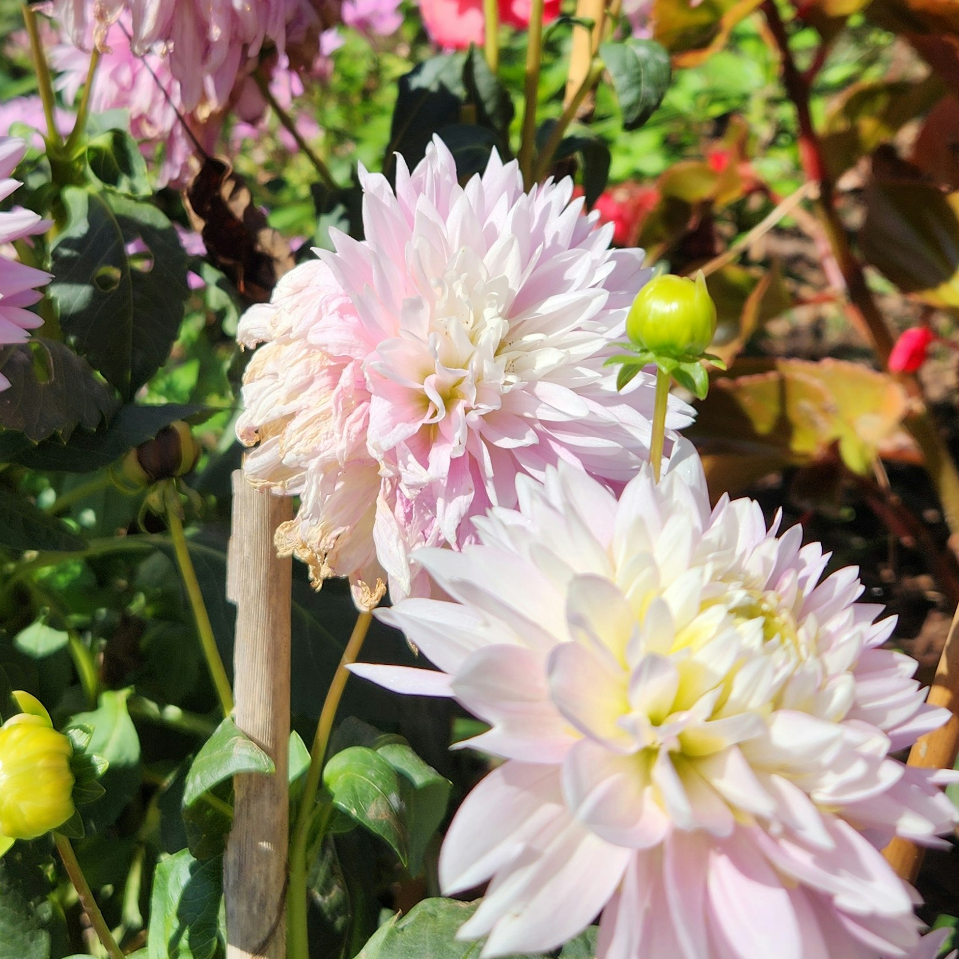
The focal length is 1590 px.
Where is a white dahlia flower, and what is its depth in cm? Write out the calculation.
Pixel: (442, 368)
Edge pixels: (282, 529), (598, 222)
Apparent size = sqrt((598 - 282)**2 + (529 - 222)**2) = 441 px
Actual size ~ 10.1 cm
Distance = focal length * actual size / apparent size = 1590 * 10.1 / 441 = 36.4 cm
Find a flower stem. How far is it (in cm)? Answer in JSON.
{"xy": [302, 846], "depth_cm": 45.2}
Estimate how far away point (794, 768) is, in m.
0.296
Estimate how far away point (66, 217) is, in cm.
51.5
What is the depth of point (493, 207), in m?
0.368
